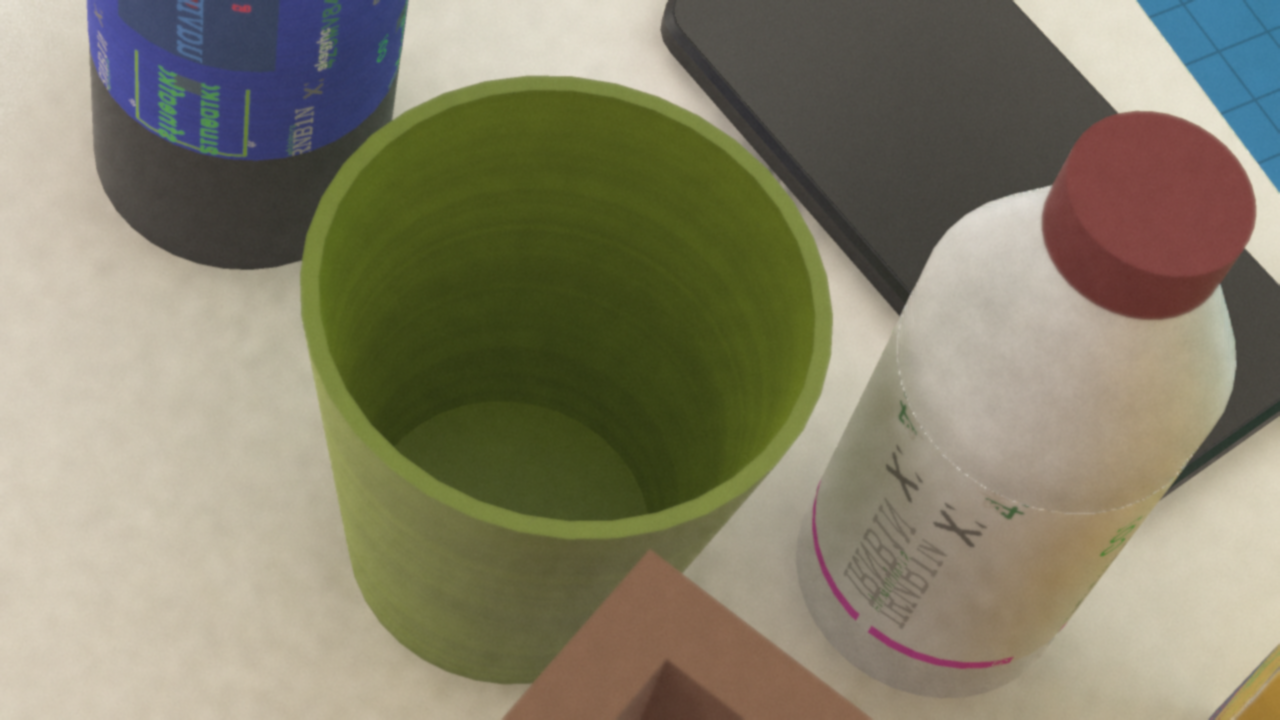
Could you figure out which of the bottle located at (1030, 410) and the cup located at (550, 355) is farther away?
The cup.
How far does point (897, 495) sit from point (365, 171)?
10.7 centimetres.
What's the camera depth reading for point (1122, 480)?
41.5 centimetres.
Which of point (766, 375) or point (764, 705) is the shorter distance from the camera?
Point (764, 705).
Distance of point (365, 171) from the lens?
42.5 centimetres.
How far does point (195, 46) lie from the point of view of this shot?
45.2 centimetres.
At what distance from the camera does point (983, 646) appear?
47.3 centimetres.
Point (897, 495) — depth?
44.6 centimetres.
